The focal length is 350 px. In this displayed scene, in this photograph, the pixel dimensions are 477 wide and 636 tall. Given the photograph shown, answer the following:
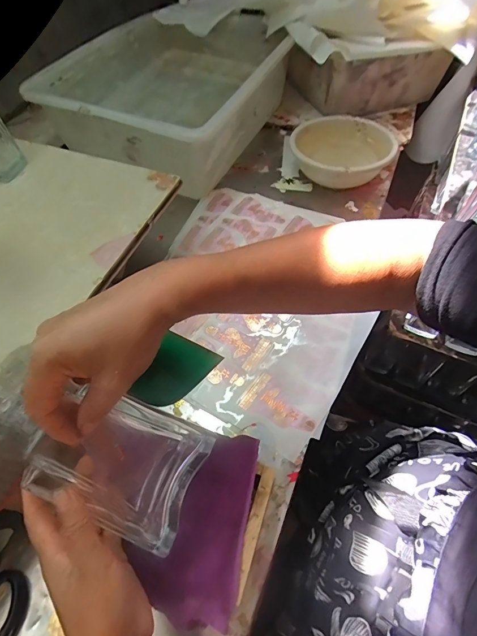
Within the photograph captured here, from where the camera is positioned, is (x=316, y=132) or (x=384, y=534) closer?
(x=384, y=534)

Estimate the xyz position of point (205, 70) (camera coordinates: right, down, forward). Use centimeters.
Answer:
(-7.4, -55.0, 79.9)

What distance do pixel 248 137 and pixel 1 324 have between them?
618 millimetres

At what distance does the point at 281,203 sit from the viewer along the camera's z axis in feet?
2.140

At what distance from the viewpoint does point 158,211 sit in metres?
0.465

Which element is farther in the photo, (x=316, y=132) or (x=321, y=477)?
(x=316, y=132)

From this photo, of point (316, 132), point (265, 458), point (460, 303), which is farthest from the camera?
point (316, 132)

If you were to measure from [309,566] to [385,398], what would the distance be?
1.849 feet

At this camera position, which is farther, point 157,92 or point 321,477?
point 157,92

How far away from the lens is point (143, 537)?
281mm

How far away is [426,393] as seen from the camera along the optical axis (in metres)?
0.759

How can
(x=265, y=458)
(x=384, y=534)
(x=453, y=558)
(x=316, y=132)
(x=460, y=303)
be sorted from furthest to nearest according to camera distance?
(x=316, y=132), (x=265, y=458), (x=384, y=534), (x=460, y=303), (x=453, y=558)

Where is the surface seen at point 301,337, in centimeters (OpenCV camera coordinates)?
(8.9, 3.0, 49.2)

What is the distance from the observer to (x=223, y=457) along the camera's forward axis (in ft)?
1.177

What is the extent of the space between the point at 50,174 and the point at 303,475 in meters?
0.562

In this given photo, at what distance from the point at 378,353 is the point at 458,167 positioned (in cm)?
39.0

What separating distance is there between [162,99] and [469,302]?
678 millimetres

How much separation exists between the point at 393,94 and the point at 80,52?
69.2 cm

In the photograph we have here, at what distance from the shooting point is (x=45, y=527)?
10.21 inches

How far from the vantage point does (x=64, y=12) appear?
3.050ft

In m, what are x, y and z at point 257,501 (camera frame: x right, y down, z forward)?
(0.019, 0.186, 0.341)

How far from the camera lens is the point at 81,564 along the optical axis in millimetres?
229

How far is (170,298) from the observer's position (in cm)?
22.7
